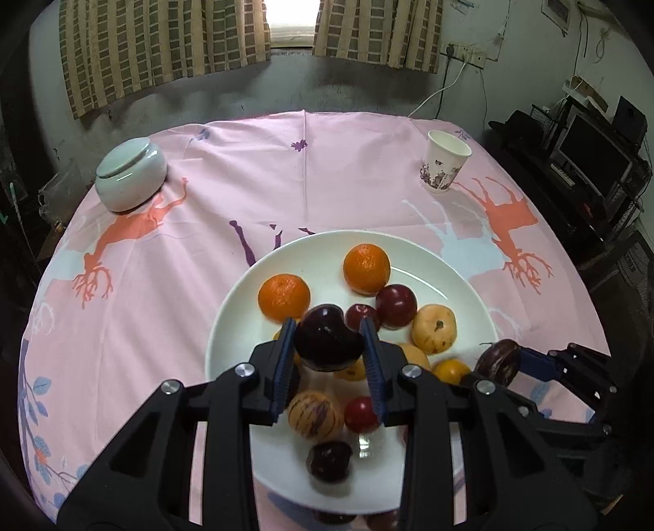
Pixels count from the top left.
### how far the spot at pixel <332, 467> from the dark plum seen at <327, 343>
Report lengths in m. Tell me briefly.
Estimated: 0.109 m.

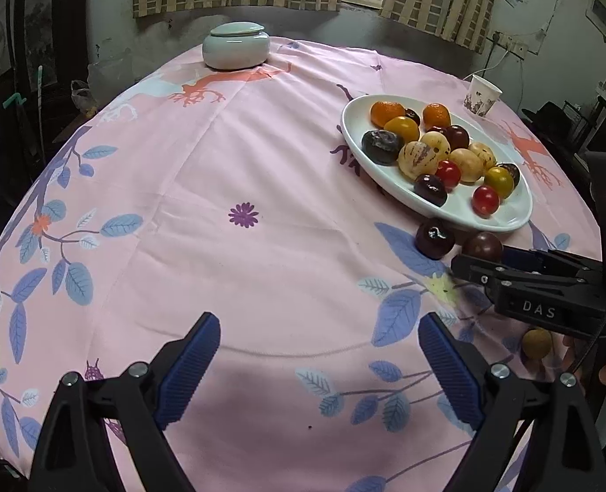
### how far the pale lidded jar seen at <235, 45> from the dark red plum seen at <482, 245>
Report lengths in m. Tell me briefly.
Estimated: 0.502 m.

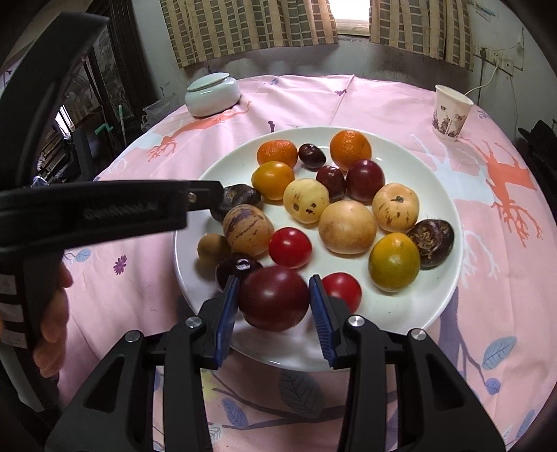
### how far the small tan fruit seen at <213, 249> from the pale green lidded jar seen at <212, 92>
Report lengths in m. Tell me briefly.
Estimated: 0.402 m.

